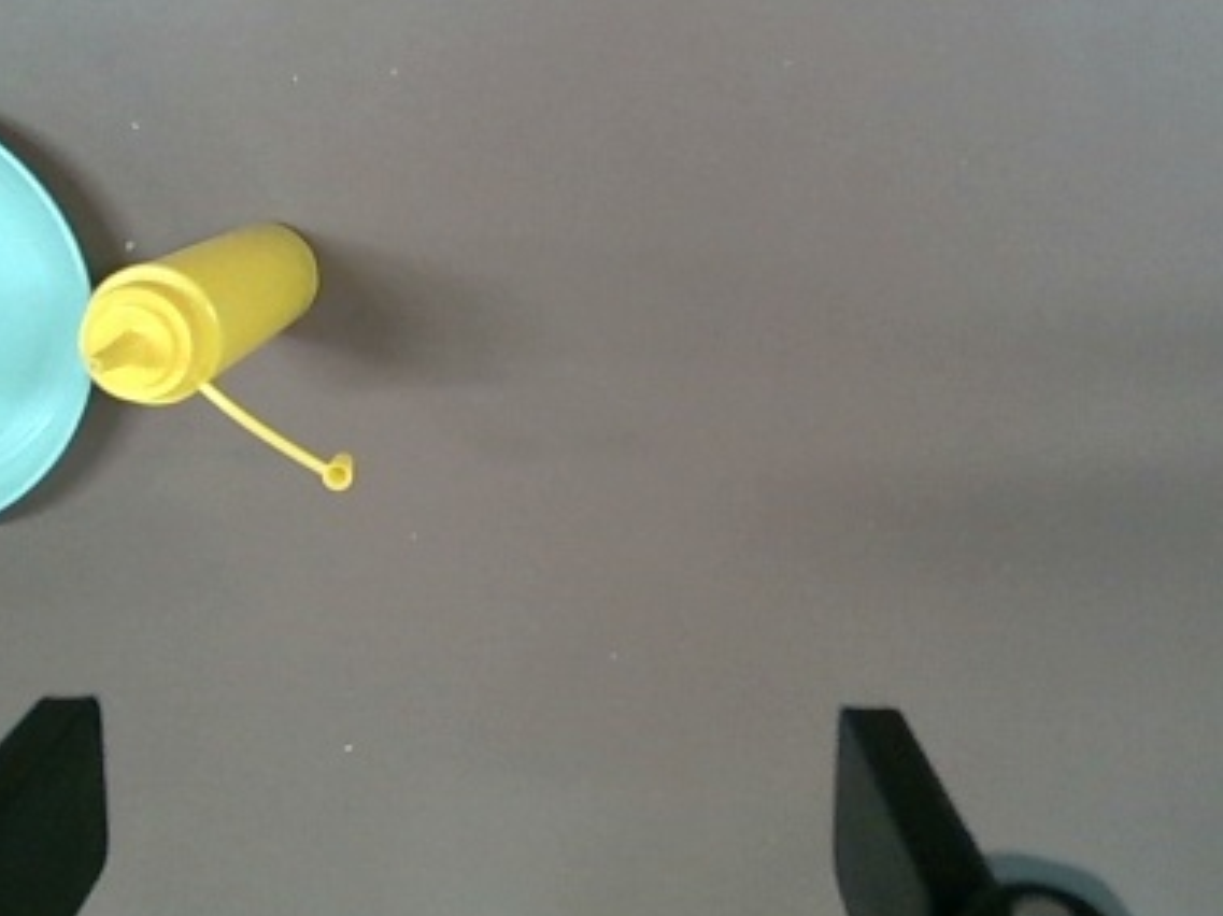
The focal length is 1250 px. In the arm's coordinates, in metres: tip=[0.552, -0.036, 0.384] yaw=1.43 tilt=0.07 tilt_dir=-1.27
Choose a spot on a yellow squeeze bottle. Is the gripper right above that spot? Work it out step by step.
Yellow squeeze bottle: pixel (179, 320)
Spot straight below the gripper: (583, 289)
Offset right in the picture: about -0.125 m
Offset up in the picture: about 0.014 m, after correcting for the viewing angle (in raw pixels, the point is below the landing spot)
Picture right, in the arm's axes = (cos(yaw), sin(yaw)) = (cos(1.43), sin(1.43)) = (0.140, 0.990)
Picture up, in the arm's axes = (-sin(yaw), cos(yaw)) = (-0.990, 0.140)
Move = offset right * picture right + offset up * picture up = -0.125 * (0.140, 0.990) + 0.014 * (-0.990, 0.140) = (-0.031, -0.122) m
Goal = tip + move = (0.552, -0.036) + (-0.031, -0.122) = (0.521, -0.158) m
Length of the move = sqrt((-0.031)^2 + (-0.122)^2) = 0.126 m
Lined up (within 0.02 m)? 0.126 >= 0.02, so no
